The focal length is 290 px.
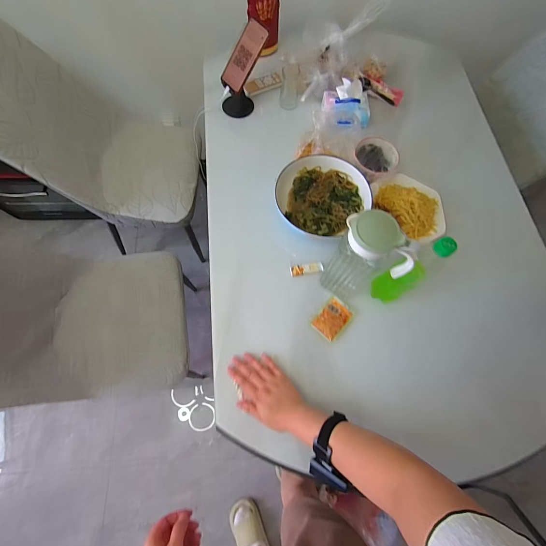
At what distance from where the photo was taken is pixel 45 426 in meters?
1.159

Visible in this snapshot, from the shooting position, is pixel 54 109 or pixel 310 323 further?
pixel 54 109

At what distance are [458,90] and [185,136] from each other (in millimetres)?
992

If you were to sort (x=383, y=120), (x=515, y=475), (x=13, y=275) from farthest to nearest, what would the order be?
(x=515, y=475), (x=383, y=120), (x=13, y=275)

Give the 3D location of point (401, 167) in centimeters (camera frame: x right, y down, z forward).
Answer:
(50.0, -40.8, 113.3)

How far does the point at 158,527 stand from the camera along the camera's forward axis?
44.7cm

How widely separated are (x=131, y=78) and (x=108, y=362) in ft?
3.644

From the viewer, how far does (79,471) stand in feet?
3.716

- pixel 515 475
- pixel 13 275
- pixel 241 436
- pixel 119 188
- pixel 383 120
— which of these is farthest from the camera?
pixel 515 475

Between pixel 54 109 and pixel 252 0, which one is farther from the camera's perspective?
pixel 54 109

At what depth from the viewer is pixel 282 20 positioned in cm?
104.4

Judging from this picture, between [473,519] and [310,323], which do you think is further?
[310,323]

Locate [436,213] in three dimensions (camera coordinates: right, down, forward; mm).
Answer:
(407, -147, 727)

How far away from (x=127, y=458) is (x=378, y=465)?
1162mm

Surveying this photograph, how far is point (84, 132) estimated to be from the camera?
104.3 centimetres

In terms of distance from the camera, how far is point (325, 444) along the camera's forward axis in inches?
18.03

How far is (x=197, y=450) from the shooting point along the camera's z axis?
1187 mm

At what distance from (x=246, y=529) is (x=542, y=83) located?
1875 mm

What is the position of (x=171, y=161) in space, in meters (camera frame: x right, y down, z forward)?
(-0.390, -0.429, 1.120)

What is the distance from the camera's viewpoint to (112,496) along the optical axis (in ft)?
3.660

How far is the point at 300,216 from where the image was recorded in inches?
27.79

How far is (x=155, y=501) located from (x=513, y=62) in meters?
2.106

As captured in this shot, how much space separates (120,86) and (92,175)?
422 millimetres
